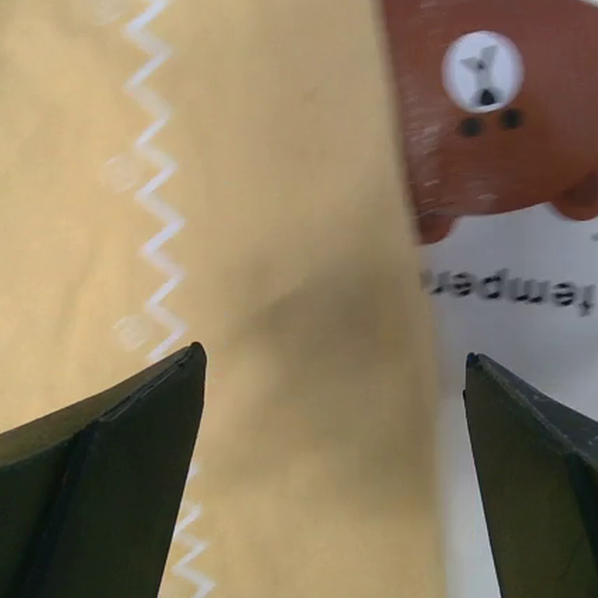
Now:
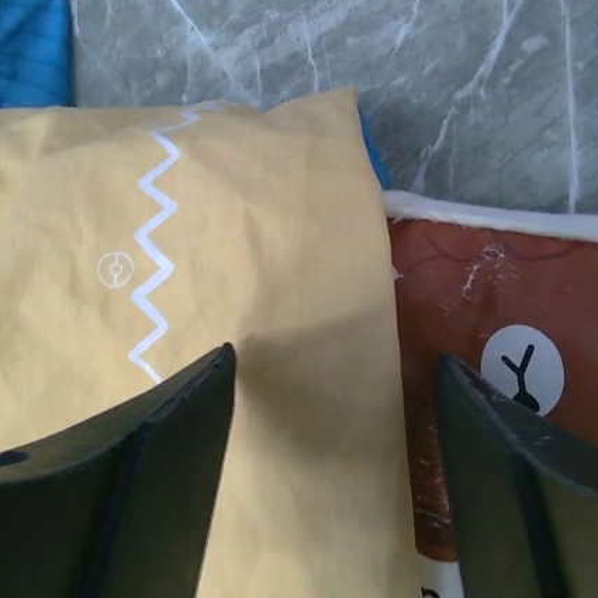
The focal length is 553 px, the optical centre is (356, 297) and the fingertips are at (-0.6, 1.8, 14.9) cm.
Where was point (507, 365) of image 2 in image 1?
[466, 66]
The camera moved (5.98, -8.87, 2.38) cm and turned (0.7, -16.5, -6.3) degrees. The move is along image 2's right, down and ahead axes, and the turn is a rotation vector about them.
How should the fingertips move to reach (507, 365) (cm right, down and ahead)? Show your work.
Same point in image 1: (466, 66)
Lens distortion: small
Corrected for the turn = (466, 66) rotated by (-0.7, 16.5, 6.3) degrees = (674, 72)
Disparity in y = 72 - 365 = -293 px
Pixels from centre = 72 - 297 = -225 px
Depth = (focal length × move down - pixels from centre × move ahead) / disparity = (553 × (-8.87) - (-225) × 2.38) / (-293) = (-4905.11 - (-535.5)) / (-293) = -4369.61 / (-293) = 14.9 cm
Right of the camera = (x - centre x) × depth / focal length = (507 - 356) × 14.9 / 553 = 4.1 cm
Down from the camera = (y - centre y) × depth / focal length = (365 - 297) × 14.9 / 553 = 1.8 cm
Offset = (right, down, depth) - fingertips = (4.1, 1.8, 14.9) - (-0.6, 1.8, 14.9) = (4.7, 0.0, 0.0) cm
Would the fingertips close on that exact spot? maybe
